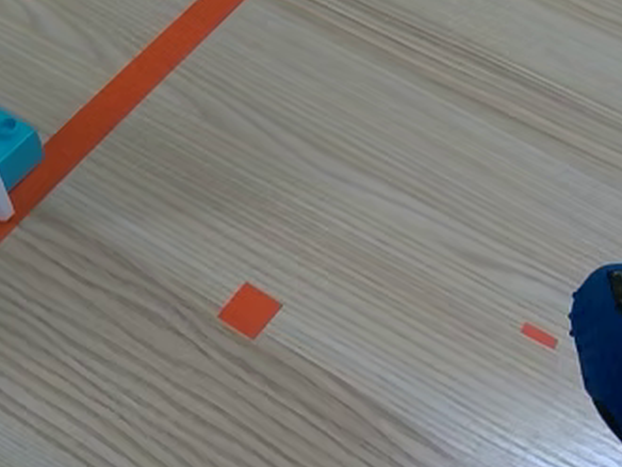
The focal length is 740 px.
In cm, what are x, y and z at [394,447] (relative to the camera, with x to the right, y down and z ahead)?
(3.2, 8.2, 27.8)

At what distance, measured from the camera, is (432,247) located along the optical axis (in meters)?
0.324

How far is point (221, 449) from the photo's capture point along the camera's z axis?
0.902 feet

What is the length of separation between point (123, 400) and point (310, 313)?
81 mm

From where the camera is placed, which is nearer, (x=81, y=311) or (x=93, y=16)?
(x=81, y=311)

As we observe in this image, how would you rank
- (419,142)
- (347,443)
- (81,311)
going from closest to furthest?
(347,443) < (81,311) < (419,142)

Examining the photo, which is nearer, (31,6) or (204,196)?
(204,196)

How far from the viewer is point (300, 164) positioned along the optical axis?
0.343 meters

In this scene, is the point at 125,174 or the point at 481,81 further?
the point at 481,81

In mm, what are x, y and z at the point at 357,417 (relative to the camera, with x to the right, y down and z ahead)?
(18, 72, 284)

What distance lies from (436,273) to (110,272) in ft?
0.452

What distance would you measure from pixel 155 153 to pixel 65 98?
0.178 ft

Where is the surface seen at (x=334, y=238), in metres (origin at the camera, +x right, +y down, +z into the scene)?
(0.010, 0.002, 0.324)

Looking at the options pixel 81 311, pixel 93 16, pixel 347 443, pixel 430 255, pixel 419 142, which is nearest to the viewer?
pixel 347 443

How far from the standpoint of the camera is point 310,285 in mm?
312

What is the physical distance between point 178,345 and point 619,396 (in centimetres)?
22.0

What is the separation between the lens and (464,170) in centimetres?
34.5

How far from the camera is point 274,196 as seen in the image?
33.3 centimetres

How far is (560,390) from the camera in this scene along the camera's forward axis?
0.293 metres

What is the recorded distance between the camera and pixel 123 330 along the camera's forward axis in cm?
29.7

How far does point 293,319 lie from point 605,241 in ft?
0.481

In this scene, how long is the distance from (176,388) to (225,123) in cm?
13.1

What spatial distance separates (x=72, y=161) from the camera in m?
0.337
